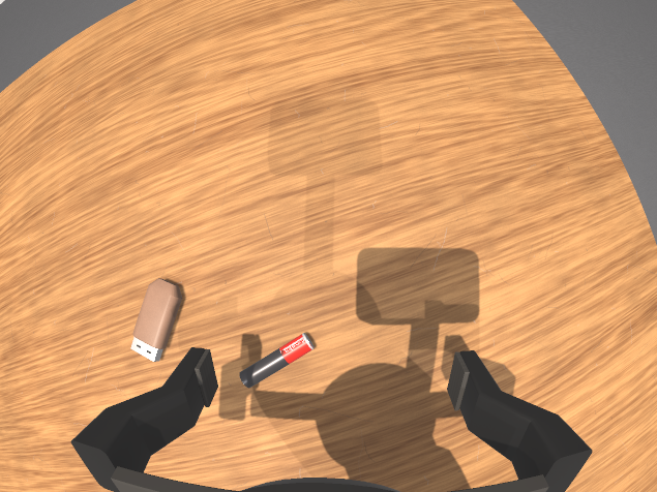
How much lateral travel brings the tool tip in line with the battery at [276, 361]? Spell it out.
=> left: three centimetres
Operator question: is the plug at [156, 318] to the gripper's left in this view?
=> yes
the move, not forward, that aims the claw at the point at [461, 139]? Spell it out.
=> right: eight centimetres and up: ten centimetres
